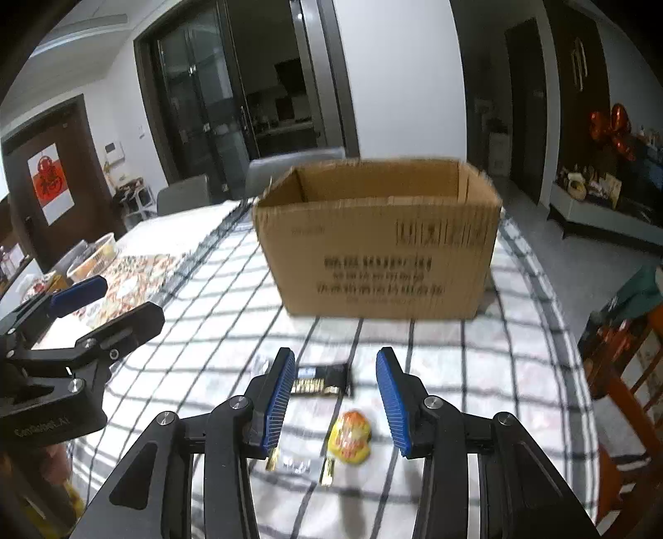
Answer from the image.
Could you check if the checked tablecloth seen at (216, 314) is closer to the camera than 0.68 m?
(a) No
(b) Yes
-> (b) Yes
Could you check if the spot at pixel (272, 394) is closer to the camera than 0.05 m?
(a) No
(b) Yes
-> (a) No
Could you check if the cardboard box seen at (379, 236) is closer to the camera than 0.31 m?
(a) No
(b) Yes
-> (b) Yes
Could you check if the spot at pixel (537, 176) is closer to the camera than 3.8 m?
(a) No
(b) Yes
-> (b) Yes
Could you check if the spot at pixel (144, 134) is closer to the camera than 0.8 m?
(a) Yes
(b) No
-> (b) No
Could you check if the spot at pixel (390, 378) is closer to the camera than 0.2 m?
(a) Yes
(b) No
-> (a) Yes
